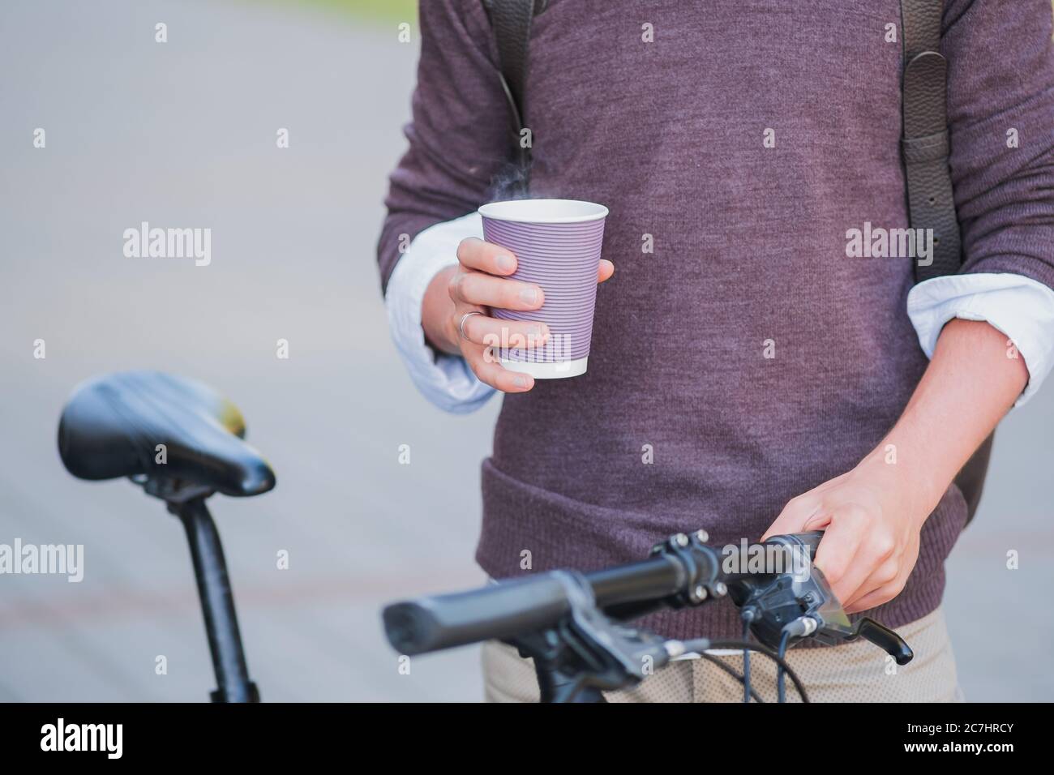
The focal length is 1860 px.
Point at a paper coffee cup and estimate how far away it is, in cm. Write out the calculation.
Position in the image: (558, 273)
Edges: (545, 199), (558, 376)
Size in the image = sqrt((558 - 545)^2 + (376 - 199)^2) = 177 px
Real size: about 12.1 cm
Depth = focal length * real size / size in the image = 1860 * 12.1 / 177 = 127.2 cm
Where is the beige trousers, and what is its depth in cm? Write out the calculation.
Position in the image: (811, 667)
Edges: (487, 684), (951, 667)
Size in the image = sqrt((951 - 487)^2 + (684 - 667)^2) = 464 px
Real size: about 35.1 cm
Depth = focal length * real size / size in the image = 1860 * 35.1 / 464 = 140.7 cm
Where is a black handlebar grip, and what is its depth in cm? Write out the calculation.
Position in the image: (475, 614)
Edges: (387, 631), (566, 597)
Size in the image = sqrt((566 - 387)^2 + (631 - 597)^2) = 182 px
Real size: about 9.2 cm
Depth = focal length * real size / size in the image = 1860 * 9.2 / 182 = 94.0 cm
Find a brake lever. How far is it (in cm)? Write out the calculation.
Position in the image: (807, 604)
Edges: (737, 579), (912, 657)
Size in the image = sqrt((912 - 737)^2 + (657 - 579)^2) = 192 px
Real size: about 11.4 cm
Depth = focal length * real size / size in the image = 1860 * 11.4 / 192 = 110.4 cm
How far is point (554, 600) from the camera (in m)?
0.971
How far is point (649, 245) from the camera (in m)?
1.393
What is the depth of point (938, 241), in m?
1.397
